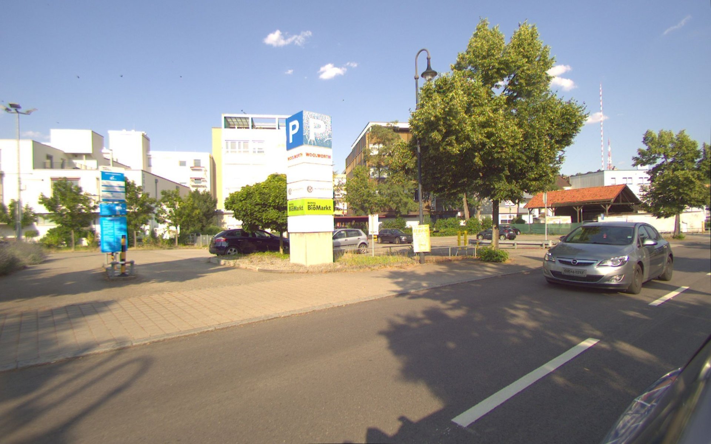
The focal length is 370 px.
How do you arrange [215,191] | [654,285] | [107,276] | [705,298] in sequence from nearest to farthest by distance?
[705,298]
[654,285]
[107,276]
[215,191]

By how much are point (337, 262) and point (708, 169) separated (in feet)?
96.8

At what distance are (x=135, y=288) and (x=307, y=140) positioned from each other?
5.80 metres

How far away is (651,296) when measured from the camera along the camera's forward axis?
23.3 ft

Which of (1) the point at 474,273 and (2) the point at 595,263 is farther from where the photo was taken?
(1) the point at 474,273

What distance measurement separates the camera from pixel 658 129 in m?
27.0

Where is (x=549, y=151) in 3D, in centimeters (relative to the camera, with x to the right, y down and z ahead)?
(637, -205, 1179)

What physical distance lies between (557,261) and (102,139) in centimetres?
6284

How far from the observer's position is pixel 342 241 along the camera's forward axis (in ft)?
66.1

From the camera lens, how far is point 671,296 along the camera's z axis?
7089 mm

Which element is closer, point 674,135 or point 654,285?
point 654,285

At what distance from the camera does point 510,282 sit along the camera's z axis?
8.63m

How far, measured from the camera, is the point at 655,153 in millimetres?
26717

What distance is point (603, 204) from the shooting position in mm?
56542

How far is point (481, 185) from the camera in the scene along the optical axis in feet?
39.3

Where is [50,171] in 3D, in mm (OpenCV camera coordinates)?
(-35702, -5267, 43758)

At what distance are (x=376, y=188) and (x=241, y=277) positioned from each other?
56542 millimetres

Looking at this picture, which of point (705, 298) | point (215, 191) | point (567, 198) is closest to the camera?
point (705, 298)

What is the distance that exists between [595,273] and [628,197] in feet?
190

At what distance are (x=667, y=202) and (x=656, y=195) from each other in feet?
2.72

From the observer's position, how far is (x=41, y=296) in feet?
23.4

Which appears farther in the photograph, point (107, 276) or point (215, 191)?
point (215, 191)

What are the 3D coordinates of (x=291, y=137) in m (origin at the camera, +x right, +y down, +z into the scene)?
(-1.81, -2.39, 11.38)
